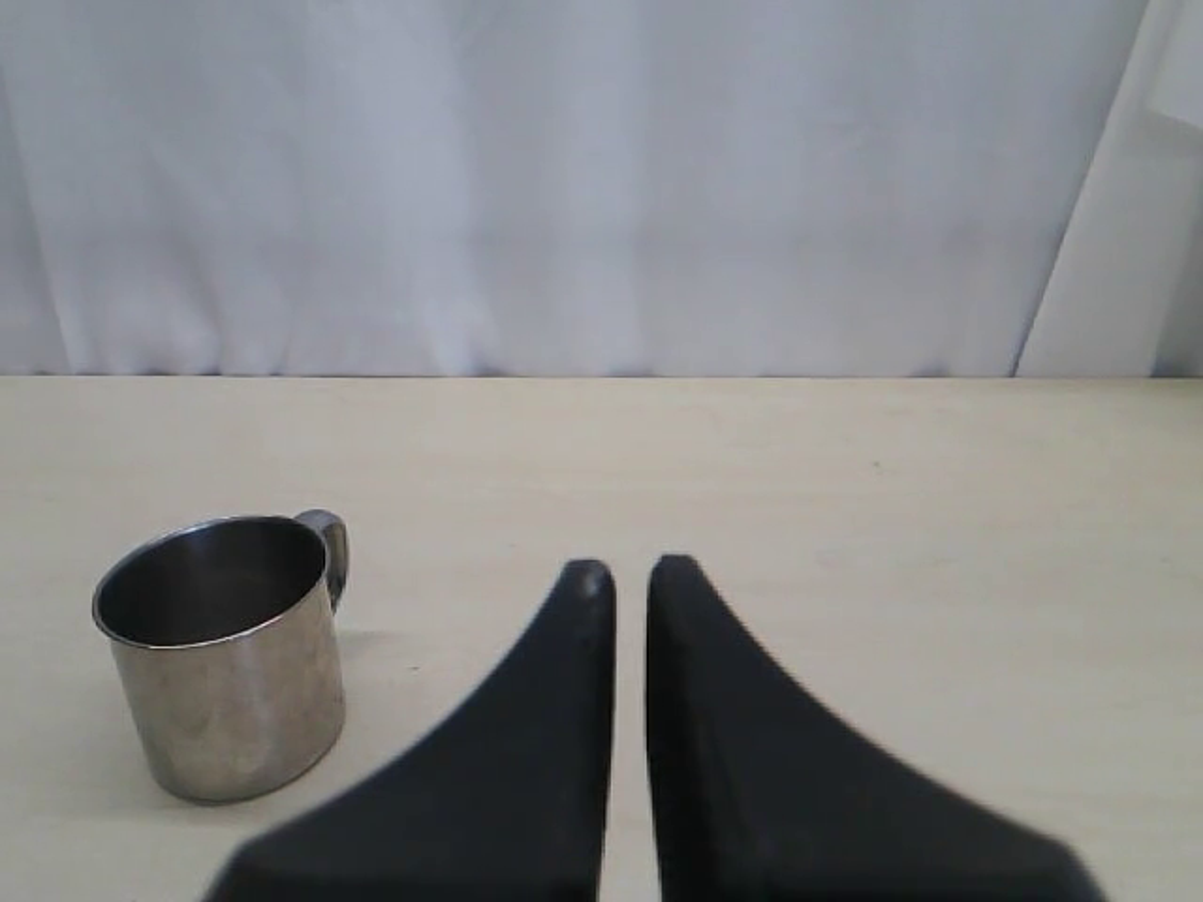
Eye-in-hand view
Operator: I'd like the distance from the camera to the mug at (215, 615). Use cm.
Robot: 40.2
